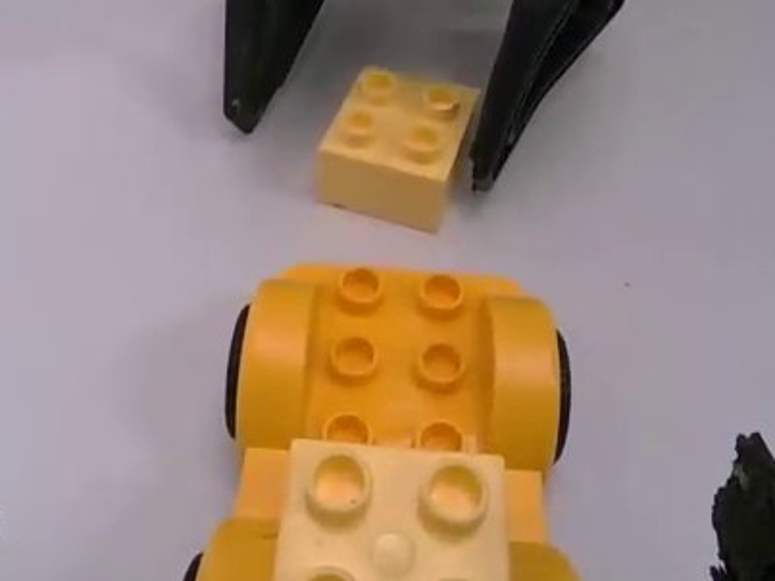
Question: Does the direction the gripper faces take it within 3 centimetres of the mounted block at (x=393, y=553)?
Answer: yes

